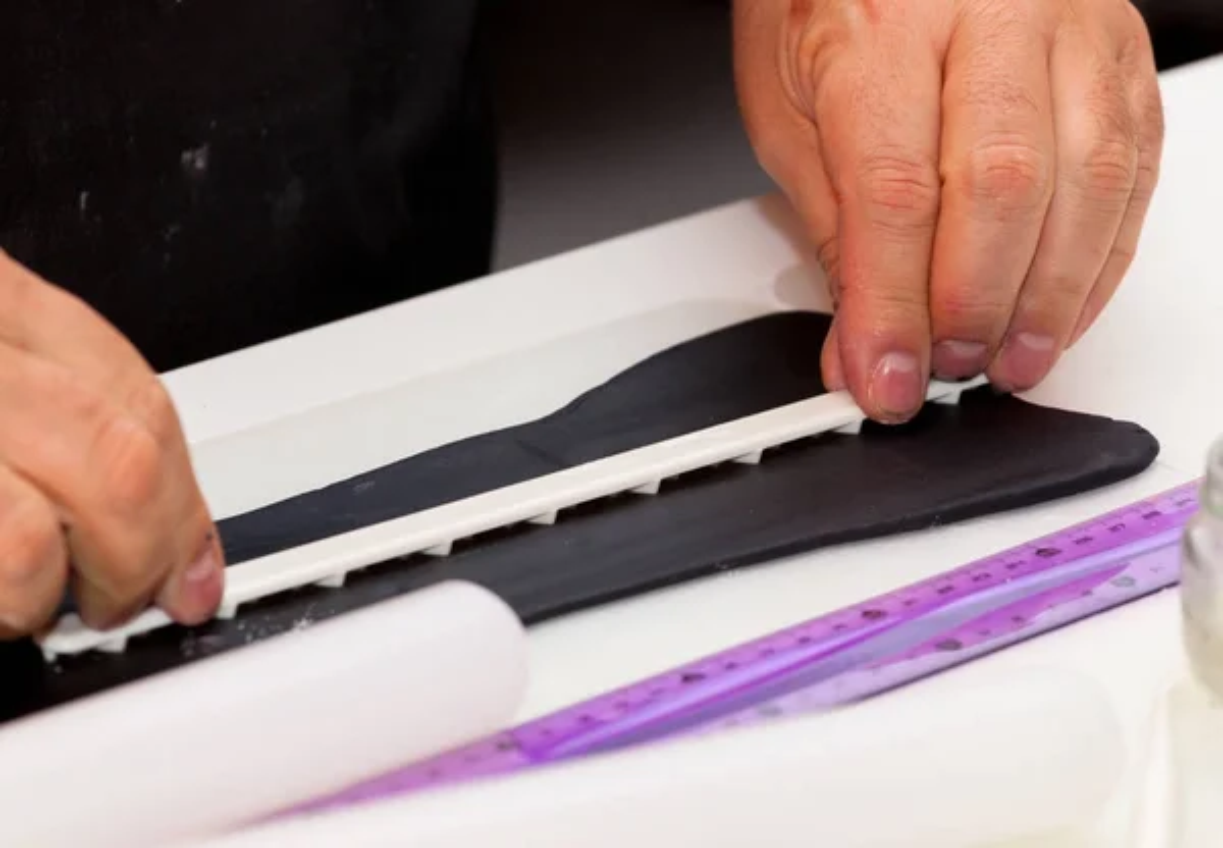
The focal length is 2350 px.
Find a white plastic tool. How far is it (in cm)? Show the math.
Pixel: (508, 508)
Edge pixels: (43, 647), (981, 378)
Apparent size = √((981 − 43)² + (647 − 378)²) = 976 px
True size ≈ 18.7 cm
Distance from the camera = focal length × true size ÷ apparent size = 2350 × 18.7 ÷ 976 = 45.0 cm
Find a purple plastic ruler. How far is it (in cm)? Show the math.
Pixel: (846, 649)
Edge pixels: (290, 814), (1195, 508)
Apparent size = √((1195 − 290)² + (814 − 508)²) = 955 px
True size ≈ 17.6 cm
Distance from the camera = focal length × true size ÷ apparent size = 2350 × 17.6 ÷ 955 = 43.3 cm
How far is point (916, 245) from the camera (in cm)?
48.3
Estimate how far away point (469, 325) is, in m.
0.528
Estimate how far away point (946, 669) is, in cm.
43.1
